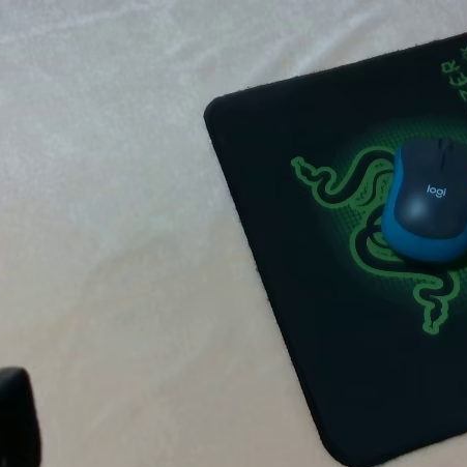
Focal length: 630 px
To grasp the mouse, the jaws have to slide right.
